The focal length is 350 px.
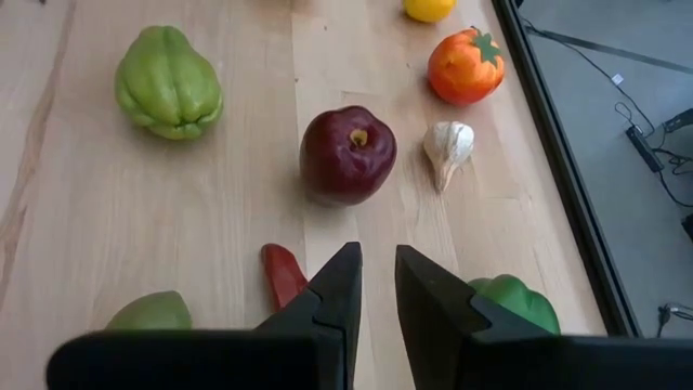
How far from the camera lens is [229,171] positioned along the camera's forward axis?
0.942ft

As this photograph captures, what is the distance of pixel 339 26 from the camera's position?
15.58 inches

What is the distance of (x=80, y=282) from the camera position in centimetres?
22.5

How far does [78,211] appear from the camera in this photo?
0.241 meters

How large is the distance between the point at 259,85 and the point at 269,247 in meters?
0.161

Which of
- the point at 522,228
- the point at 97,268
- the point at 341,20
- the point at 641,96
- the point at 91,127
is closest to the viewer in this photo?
the point at 97,268

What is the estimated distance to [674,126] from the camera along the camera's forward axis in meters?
2.181

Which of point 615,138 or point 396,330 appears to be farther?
point 615,138

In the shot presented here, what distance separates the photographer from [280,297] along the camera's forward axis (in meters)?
0.235

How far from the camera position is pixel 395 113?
1.215ft

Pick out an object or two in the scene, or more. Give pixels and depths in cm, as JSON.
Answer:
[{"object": "red chili", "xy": [284, 273], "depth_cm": 24.5}]

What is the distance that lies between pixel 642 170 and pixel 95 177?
2503mm

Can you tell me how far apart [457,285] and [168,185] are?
0.252 m

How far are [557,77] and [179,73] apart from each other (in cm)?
233.9

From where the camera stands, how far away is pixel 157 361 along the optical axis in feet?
0.117

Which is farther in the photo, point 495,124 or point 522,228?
point 495,124

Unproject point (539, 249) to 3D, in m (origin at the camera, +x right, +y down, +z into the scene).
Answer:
(0.197, 0.055, 0.361)

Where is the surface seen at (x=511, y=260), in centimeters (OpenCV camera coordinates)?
(15.9, 6.3, 34.3)
